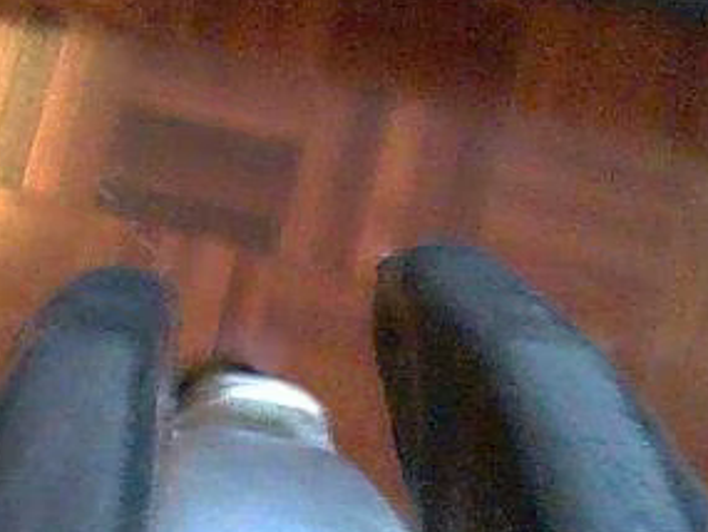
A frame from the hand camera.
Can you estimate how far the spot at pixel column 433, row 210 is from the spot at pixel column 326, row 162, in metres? 0.081 m.
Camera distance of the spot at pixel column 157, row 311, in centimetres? 8.1 cm.
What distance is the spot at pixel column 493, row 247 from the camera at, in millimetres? 713 mm.
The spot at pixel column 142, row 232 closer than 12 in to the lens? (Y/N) N.
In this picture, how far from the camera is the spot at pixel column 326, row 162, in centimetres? 69.4 cm.
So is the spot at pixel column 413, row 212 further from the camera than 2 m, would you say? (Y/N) N.
